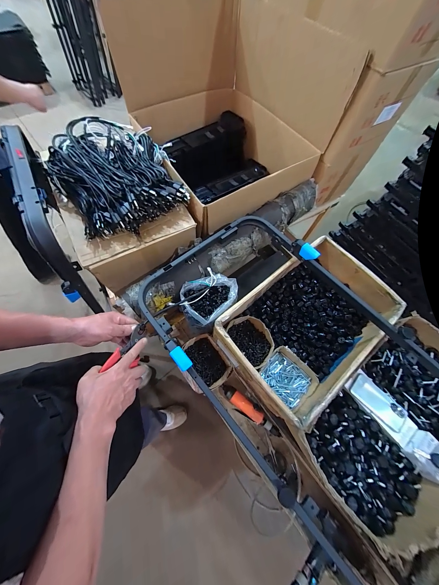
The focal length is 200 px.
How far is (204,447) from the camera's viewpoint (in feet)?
4.16

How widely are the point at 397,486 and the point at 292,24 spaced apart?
4.669 feet

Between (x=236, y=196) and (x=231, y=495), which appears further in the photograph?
(x=231, y=495)

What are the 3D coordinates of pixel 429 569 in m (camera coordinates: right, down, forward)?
(0.504, 0.664, 0.481)

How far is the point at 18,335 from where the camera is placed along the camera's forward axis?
1.262 feet

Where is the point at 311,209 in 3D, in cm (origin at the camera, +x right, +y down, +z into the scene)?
(40.7, -36.8, 88.9)

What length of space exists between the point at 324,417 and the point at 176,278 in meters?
0.61

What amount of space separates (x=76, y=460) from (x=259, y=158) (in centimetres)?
127.9

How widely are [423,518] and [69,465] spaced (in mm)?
828

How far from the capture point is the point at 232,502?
116.1 centimetres

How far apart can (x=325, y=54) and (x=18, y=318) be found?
3.618 feet

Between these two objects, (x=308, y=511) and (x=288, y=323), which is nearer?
(x=308, y=511)

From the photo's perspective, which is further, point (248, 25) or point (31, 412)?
point (248, 25)

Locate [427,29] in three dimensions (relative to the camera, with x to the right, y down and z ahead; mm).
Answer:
(507, -640, 489)

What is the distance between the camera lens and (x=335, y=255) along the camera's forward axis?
737 mm

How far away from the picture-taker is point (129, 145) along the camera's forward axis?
667 millimetres

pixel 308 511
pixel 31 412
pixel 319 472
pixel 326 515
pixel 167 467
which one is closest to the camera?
pixel 31 412

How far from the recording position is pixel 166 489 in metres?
1.08

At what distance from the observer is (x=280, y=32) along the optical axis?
2.237 feet

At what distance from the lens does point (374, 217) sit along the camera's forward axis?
1.24m

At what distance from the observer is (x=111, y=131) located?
0.64 meters

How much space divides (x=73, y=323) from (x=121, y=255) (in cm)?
22.8

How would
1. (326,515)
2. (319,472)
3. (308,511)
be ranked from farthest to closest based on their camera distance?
(326,515) → (319,472) → (308,511)
